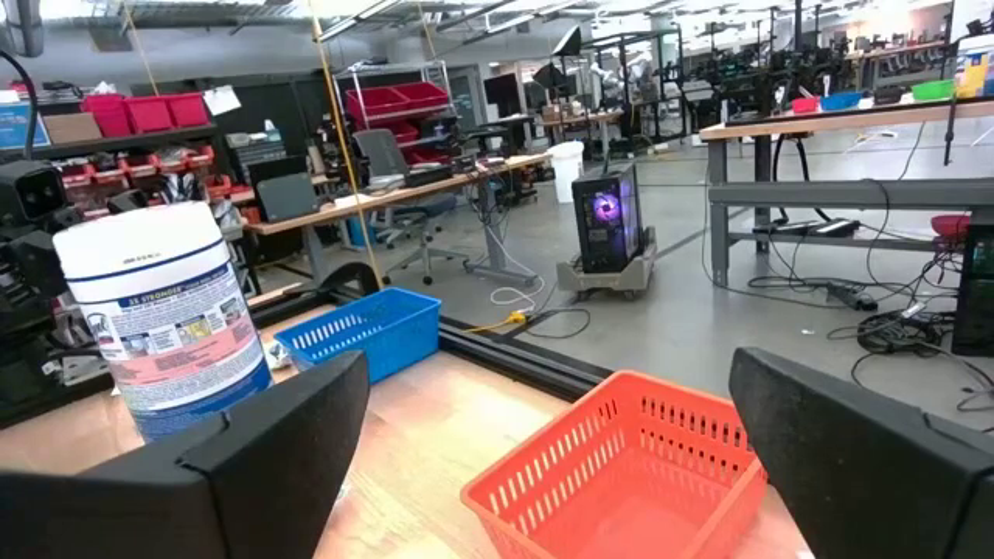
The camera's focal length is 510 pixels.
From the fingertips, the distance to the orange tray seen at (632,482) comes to 0.260 m.
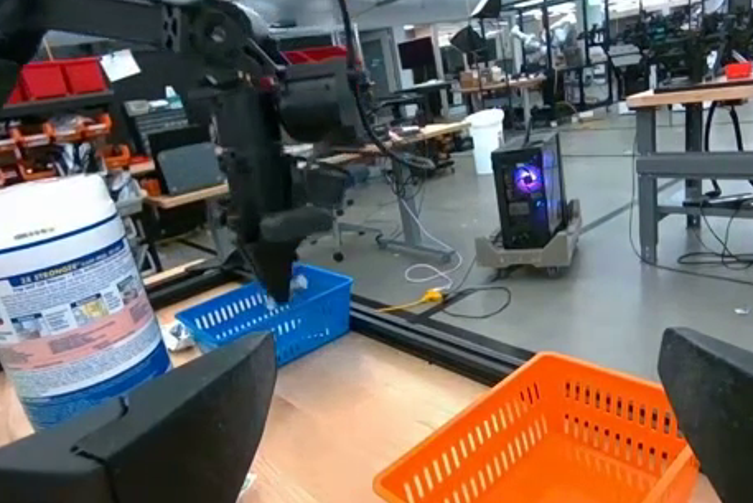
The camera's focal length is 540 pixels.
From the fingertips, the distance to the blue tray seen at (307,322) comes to 0.430 m.
